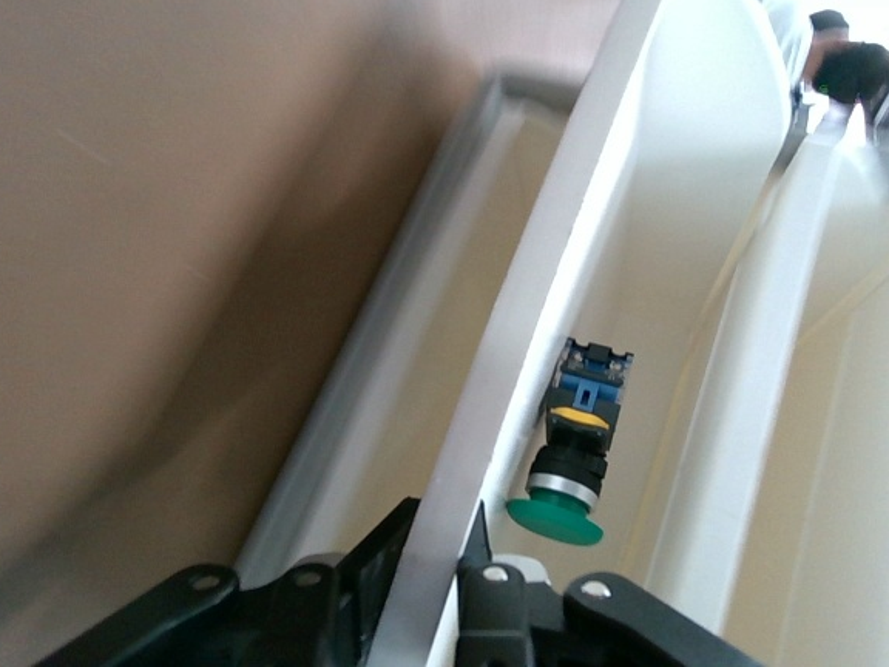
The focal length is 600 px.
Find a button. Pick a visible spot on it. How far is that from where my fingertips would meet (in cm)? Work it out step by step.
Where the fingertips would meet: pixel (438, 529), depth ~ 16.4 cm
Button: pixel (571, 459), depth ~ 22.6 cm
Ahead = object depth - fingertip depth = 22.6 - 16.4 = 6.2 cm
Right of the fingertips ~ 4.7 cm
Down from the fingertips ~ -0.3 cm
Total distance = sqrt(ahead**2 + right**2 + down**2) = sqrt(6.2**2 + 4.7**2 + (-0.3)**2) = 7.8 cm
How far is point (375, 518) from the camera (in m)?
0.238
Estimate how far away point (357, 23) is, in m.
0.186
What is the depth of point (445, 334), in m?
0.256
